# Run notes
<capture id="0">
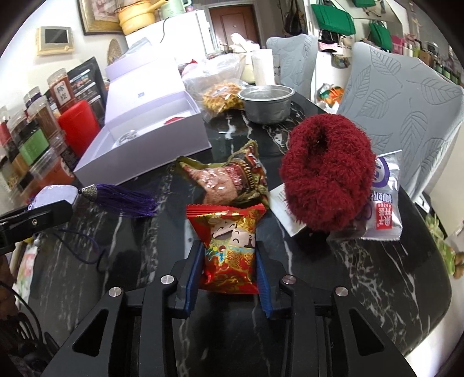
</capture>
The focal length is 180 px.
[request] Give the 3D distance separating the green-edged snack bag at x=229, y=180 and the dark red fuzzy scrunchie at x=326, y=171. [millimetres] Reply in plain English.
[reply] 75 mm or so.
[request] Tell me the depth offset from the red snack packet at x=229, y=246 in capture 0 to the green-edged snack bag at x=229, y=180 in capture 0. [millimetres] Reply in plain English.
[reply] 44 mm, approximately.
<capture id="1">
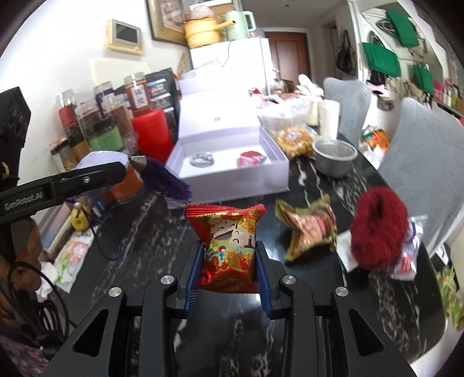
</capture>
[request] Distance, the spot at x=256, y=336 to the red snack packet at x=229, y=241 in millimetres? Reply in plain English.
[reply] About 122 mm.
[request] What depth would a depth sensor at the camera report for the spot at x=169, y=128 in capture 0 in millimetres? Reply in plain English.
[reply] I'd say 219 mm.
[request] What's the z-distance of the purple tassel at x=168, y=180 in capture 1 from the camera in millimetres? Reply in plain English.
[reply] The camera is 189 mm from the purple tassel at x=168, y=180 in capture 1.
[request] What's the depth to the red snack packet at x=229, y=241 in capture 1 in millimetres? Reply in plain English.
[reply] Roughly 101 mm from the viewpoint.
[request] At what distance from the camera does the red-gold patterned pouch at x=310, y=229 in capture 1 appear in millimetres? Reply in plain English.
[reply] The red-gold patterned pouch at x=310, y=229 in capture 1 sits about 185 mm away.
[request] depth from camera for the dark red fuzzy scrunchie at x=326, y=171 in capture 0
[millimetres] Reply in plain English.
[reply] Roughly 104 mm from the viewpoint.
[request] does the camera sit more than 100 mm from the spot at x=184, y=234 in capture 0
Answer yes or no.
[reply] yes
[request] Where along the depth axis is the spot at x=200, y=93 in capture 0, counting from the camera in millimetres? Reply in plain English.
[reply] 359 mm.
